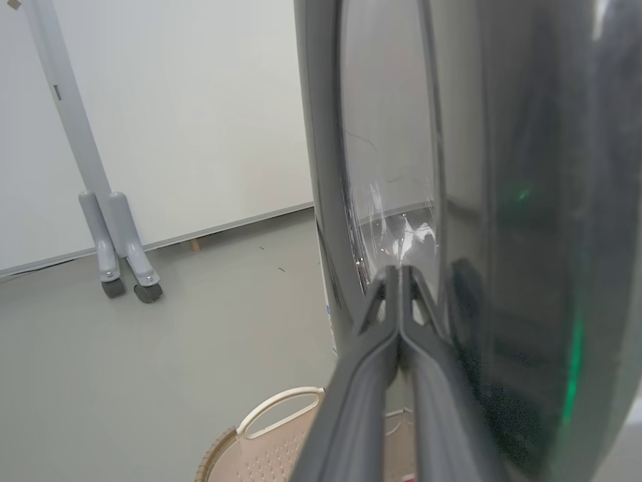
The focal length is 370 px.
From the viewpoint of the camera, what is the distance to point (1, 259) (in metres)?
1.01

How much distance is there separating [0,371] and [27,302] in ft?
0.81

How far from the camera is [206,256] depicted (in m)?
1.10

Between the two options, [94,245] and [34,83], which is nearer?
[34,83]

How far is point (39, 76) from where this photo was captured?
899 mm

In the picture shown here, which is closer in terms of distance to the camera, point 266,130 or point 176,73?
point 176,73

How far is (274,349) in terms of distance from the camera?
736mm

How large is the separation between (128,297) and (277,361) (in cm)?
44.2

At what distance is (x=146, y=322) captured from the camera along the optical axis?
84.5 cm

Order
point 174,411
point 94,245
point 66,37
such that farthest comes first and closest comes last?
point 94,245
point 66,37
point 174,411

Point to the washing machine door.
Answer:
[544, 198]

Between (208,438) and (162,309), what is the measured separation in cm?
38.0

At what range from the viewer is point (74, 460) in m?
0.57

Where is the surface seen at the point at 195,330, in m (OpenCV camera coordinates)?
(-0.253, 0.182, 0.806)

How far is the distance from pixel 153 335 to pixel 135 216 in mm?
429

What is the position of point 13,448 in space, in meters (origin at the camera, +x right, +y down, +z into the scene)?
(-0.447, 0.302, 0.592)

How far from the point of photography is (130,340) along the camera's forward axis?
794mm

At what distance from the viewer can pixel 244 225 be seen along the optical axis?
1267 millimetres
